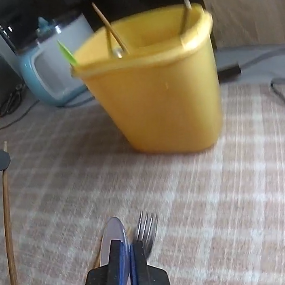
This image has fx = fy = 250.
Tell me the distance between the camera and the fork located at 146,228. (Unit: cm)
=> 24.0 cm
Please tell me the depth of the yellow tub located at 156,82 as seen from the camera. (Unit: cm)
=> 21.5 cm
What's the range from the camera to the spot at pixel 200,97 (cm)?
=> 23.0 cm
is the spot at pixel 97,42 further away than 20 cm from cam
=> yep
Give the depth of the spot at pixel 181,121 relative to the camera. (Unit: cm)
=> 25.0 cm
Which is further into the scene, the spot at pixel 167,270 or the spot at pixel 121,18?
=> the spot at pixel 121,18
